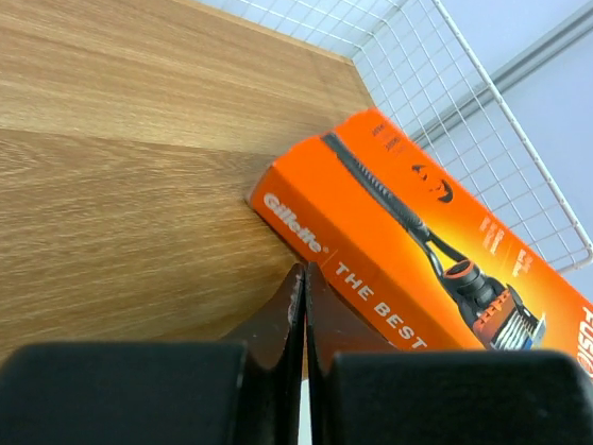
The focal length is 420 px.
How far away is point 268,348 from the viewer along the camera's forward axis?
0.250ft

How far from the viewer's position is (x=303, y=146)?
0.17m

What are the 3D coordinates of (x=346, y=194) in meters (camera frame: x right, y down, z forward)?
(0.020, -0.011, 0.164)

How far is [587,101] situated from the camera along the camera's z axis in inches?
23.59

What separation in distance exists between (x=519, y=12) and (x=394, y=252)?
1.790ft

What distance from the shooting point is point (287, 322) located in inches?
3.57

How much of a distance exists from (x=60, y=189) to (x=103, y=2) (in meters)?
0.09

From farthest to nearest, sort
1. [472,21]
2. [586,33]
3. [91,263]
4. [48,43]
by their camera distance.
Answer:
[586,33] → [472,21] → [48,43] → [91,263]

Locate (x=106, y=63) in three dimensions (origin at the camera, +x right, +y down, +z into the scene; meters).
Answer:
(-0.070, -0.059, 0.154)

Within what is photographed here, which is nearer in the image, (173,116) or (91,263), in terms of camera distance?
(91,263)

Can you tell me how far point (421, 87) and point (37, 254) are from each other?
24.1 centimetres

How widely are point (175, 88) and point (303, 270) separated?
96 mm

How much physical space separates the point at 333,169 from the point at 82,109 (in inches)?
3.64

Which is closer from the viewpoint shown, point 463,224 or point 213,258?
point 213,258

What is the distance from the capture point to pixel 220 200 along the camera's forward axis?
15.8 centimetres

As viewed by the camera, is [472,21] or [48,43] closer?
[48,43]

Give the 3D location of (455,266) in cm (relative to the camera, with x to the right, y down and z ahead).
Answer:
(6.7, 1.8, 17.2)

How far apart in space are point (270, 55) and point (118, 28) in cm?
8.9

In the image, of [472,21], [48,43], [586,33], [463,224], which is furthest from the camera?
[586,33]

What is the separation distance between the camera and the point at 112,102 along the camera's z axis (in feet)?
0.48

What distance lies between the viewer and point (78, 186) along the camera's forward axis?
0.12 metres

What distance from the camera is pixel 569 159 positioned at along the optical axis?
61.6 centimetres

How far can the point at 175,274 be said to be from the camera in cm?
13.2
